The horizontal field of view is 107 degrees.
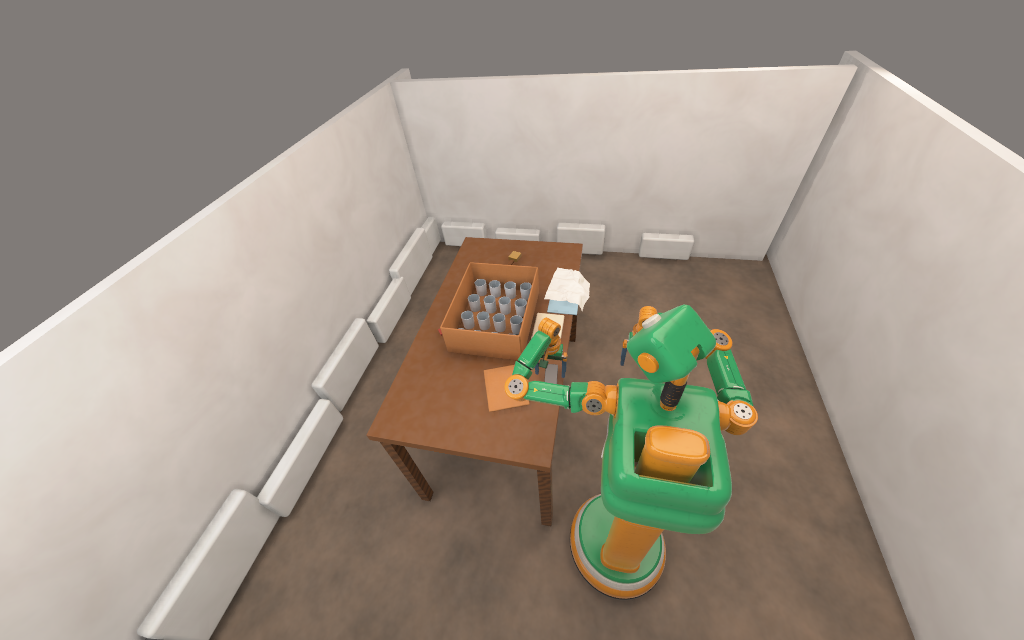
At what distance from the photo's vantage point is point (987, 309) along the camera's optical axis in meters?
1.34

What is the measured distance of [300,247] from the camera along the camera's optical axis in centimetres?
203.8

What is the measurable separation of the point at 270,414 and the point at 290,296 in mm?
616

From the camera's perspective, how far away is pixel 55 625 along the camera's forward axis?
120.1 cm

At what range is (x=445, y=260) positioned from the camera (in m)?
3.44

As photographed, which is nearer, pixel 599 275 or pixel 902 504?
pixel 902 504

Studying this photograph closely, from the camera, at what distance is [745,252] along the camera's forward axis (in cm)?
307.3

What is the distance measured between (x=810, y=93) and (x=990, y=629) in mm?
2563

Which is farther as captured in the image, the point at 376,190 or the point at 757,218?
the point at 757,218

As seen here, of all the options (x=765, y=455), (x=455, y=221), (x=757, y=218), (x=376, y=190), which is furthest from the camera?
(x=455, y=221)

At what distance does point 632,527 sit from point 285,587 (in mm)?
1686

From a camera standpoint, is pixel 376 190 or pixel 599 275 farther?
pixel 599 275

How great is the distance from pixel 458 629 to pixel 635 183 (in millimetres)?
2894

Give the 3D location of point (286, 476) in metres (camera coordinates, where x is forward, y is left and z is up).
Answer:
(1.946, 1.155, -0.801)

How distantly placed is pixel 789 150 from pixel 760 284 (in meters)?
0.94

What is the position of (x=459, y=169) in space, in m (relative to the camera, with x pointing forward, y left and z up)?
(3.072, 0.424, 1.217)

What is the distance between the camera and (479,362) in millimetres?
1629

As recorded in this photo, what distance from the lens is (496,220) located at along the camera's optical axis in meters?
3.35

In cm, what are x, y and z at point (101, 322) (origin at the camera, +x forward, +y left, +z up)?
(124.0, 133.9, -0.8)

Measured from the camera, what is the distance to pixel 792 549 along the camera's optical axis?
1.73m

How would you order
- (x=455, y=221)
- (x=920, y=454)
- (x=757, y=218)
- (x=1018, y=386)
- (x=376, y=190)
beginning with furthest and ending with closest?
(x=455, y=221)
(x=757, y=218)
(x=376, y=190)
(x=920, y=454)
(x=1018, y=386)

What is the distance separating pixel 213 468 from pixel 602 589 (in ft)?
5.79

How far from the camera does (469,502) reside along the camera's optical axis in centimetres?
198.5
